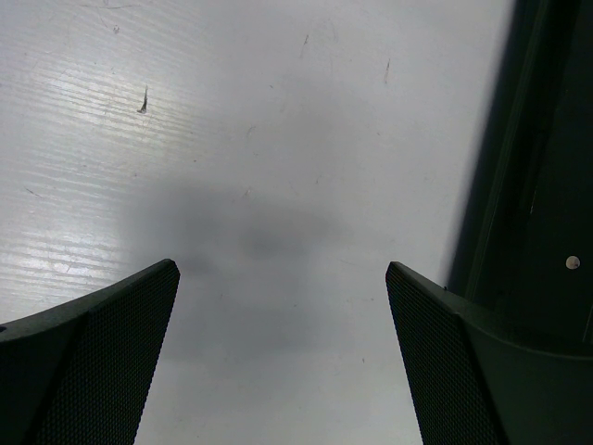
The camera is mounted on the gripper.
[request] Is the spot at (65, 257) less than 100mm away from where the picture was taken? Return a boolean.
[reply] false
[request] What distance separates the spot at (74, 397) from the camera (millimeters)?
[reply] 81
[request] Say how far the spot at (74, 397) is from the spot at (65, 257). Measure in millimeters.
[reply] 149
